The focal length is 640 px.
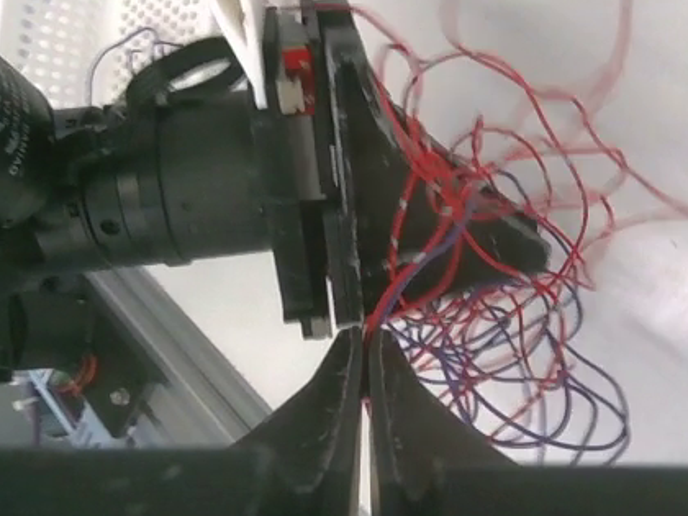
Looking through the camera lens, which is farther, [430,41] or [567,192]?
[430,41]

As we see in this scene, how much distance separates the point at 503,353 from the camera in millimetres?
339

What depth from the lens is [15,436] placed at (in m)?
0.591

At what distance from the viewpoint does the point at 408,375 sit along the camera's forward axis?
0.110 metres

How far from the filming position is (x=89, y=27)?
1.790 feet

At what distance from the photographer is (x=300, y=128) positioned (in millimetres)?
187

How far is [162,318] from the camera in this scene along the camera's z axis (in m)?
0.494

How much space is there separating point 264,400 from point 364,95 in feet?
0.930

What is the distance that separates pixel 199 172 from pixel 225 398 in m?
0.281

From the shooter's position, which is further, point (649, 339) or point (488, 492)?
point (649, 339)

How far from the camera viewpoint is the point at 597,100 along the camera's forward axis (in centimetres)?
32.3

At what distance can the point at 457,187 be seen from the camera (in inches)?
8.74

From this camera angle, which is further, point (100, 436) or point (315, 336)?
point (100, 436)

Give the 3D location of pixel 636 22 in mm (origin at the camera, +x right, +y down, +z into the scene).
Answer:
(146, -118, 315)

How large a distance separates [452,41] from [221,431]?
299mm

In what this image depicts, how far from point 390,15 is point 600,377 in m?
0.248

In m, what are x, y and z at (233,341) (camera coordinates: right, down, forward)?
(-0.077, 0.059, 0.451)
